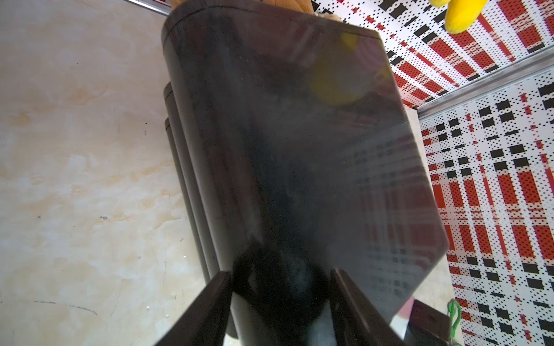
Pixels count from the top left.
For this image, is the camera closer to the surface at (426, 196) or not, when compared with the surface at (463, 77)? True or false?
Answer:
True.
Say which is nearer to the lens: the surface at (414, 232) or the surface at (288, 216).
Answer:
surface at (288, 216)
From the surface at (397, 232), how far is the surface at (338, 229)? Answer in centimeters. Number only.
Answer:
6.0
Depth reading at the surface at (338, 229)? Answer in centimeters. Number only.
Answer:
11.1
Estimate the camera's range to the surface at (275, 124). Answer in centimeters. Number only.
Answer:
10.8
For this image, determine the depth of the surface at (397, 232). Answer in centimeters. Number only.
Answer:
14.0
